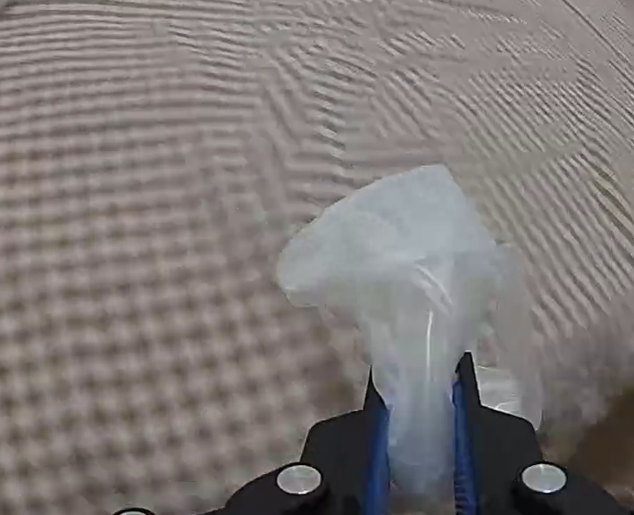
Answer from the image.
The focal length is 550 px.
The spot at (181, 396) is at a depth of 21.2 cm.
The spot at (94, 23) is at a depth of 33.5 cm.
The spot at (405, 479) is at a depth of 10.3 cm.
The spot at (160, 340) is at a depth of 22.2 cm.
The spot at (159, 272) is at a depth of 24.0 cm.
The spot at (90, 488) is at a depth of 18.7 cm.
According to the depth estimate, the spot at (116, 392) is 20.5 cm from the camera.
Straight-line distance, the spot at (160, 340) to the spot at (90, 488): 6.8 cm.
